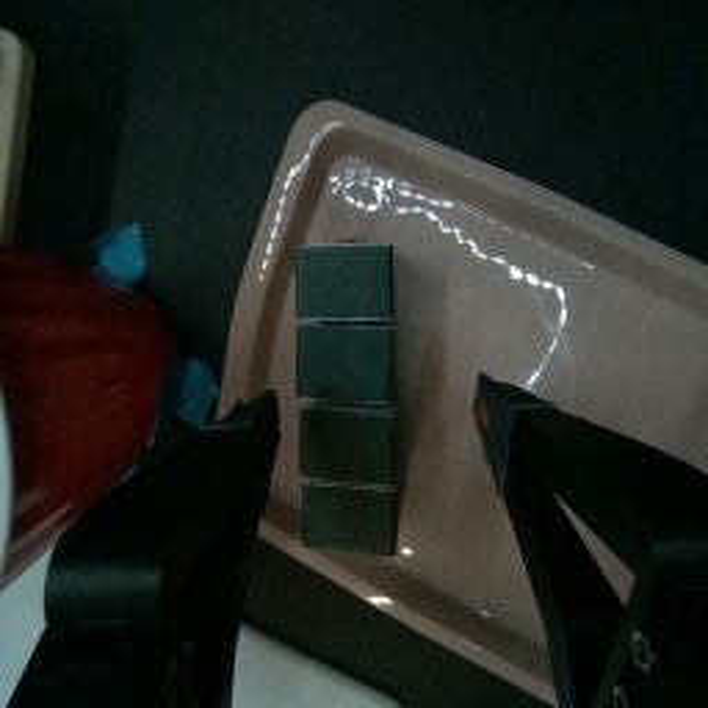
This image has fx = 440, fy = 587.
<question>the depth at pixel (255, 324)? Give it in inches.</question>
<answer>~7.2 inches</answer>
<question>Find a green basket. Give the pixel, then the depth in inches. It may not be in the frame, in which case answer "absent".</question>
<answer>absent</answer>
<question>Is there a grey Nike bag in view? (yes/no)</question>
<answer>No</answer>
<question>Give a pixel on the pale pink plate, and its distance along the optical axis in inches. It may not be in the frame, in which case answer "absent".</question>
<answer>(485, 291), 7.1 inches</answer>
